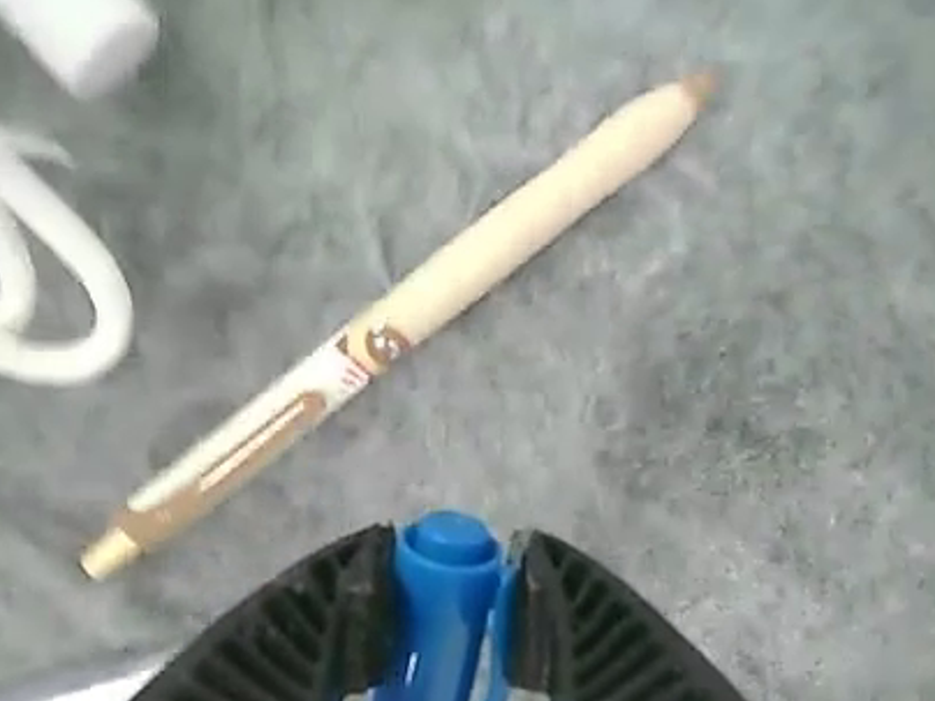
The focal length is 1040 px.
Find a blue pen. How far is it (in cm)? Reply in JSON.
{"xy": [454, 577], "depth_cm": 12.7}
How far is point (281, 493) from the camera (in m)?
0.21
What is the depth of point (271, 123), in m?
0.20
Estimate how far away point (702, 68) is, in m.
0.20
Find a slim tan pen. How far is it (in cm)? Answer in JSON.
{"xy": [639, 133], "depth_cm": 20.2}
